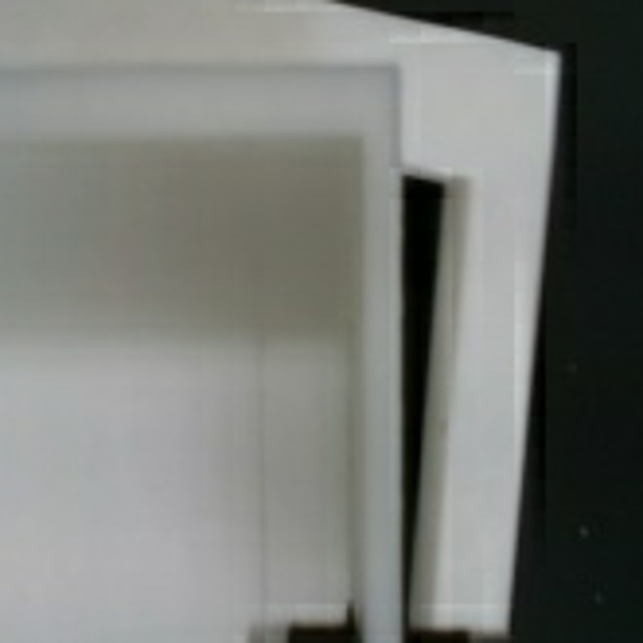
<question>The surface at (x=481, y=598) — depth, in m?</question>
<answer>0.163 metres</answer>
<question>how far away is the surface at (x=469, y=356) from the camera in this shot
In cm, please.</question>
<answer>16.0 centimetres</answer>
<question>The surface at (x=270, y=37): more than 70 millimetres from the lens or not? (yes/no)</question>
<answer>Yes</answer>
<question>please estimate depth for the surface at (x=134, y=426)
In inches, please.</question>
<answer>5.5 inches</answer>
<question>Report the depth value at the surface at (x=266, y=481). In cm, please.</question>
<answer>14.2 centimetres</answer>
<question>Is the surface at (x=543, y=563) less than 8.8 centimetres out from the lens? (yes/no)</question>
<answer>No</answer>
